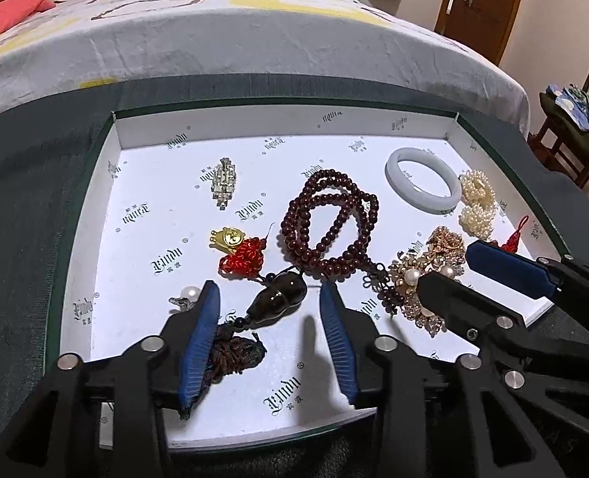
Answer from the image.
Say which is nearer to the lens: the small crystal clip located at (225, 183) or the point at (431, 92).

It looks like the small crystal clip located at (225, 183) is nearer.

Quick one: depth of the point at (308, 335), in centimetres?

That's 13.6 centimetres.

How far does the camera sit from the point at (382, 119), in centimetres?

It's about 24.3 centimetres away.

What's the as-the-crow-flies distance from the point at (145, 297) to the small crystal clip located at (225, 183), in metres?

It's about 0.089 metres.

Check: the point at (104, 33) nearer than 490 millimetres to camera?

Yes

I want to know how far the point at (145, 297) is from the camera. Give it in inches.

It's about 5.2 inches away.

